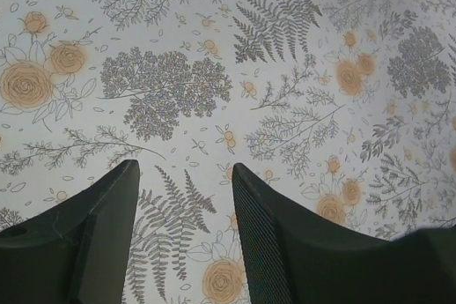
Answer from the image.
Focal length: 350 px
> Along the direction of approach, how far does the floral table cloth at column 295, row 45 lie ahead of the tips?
The floral table cloth lies ahead of the gripper tips, along the gripper axis, by 9.9 inches.
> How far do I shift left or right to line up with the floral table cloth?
The arm's lateral step to align the jaws with the floral table cloth is 5.0 inches right.
